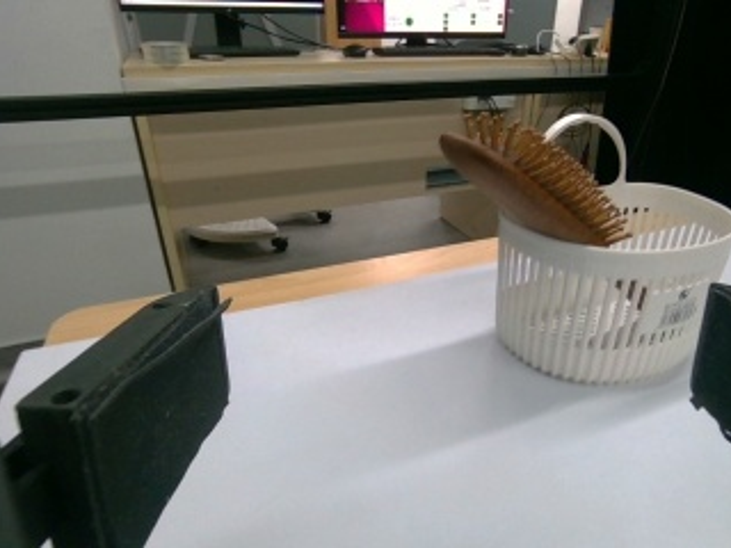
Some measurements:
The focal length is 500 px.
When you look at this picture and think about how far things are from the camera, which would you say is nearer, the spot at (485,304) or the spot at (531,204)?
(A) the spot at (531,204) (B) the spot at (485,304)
A
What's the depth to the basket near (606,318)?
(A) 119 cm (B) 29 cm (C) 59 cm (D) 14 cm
B
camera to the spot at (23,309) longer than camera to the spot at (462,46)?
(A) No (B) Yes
A
